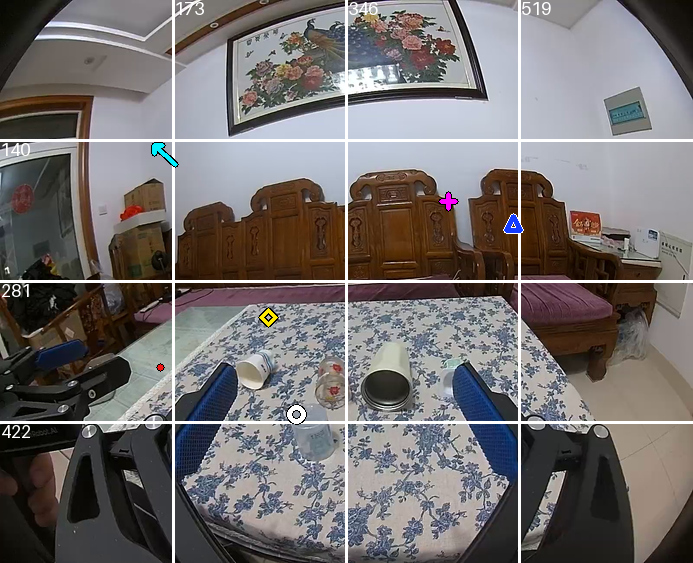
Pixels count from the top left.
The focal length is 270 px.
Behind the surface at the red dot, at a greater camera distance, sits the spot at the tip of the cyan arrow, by 113.2 centimetres.
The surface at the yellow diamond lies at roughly 91.4 centimetres from the camera.
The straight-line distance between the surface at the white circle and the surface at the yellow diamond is 59.7 centimetres.
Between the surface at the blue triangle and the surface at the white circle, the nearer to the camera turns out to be the surface at the white circle.
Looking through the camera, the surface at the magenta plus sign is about 144.0 centimetres away.
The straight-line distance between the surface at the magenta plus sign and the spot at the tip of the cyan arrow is 260.2 centimetres.
